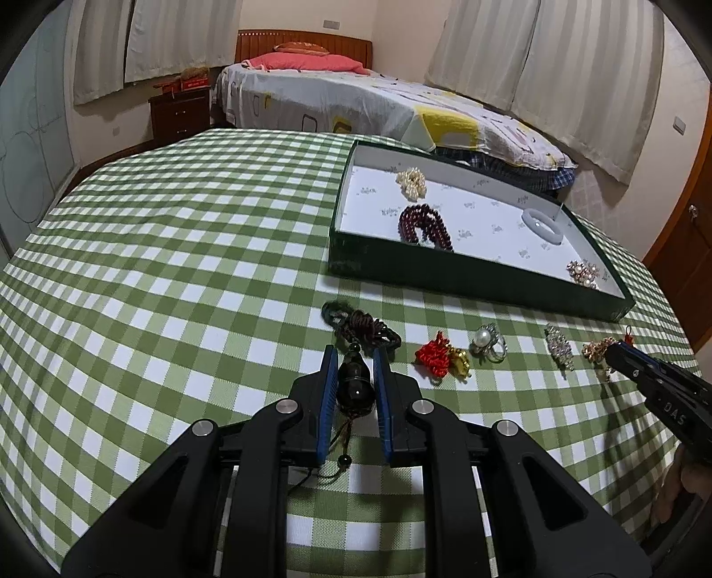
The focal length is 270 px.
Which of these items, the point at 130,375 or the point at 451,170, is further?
the point at 451,170

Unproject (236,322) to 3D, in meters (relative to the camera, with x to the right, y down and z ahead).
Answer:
(-0.069, 0.021, 0.147)

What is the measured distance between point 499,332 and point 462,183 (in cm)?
23.4

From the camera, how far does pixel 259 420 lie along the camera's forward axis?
0.069 meters

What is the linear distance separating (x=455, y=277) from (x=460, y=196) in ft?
0.606

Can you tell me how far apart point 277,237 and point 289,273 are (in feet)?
0.136

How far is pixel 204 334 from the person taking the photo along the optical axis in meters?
0.137

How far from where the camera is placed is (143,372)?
0.366ft

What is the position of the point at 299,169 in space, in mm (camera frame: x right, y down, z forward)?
(-67, -138, 299)

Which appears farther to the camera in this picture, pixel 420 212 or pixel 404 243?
pixel 420 212

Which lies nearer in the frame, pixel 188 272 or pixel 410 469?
pixel 410 469

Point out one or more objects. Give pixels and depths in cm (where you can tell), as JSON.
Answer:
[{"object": "pearl ring", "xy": [487, 343]}, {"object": "dark bead pendant", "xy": [354, 389], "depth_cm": 10.8}, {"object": "red-knot gold charm", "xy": [441, 356], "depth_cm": 14.2}, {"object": "crystal brooch", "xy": [559, 345], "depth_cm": 16.3}]

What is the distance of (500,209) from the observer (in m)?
0.319

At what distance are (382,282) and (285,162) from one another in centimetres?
22.3

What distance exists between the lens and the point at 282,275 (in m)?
0.178

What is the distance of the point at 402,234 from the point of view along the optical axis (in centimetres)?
22.0

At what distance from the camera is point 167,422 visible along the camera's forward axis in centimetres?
9.8

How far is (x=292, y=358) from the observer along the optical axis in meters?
0.139
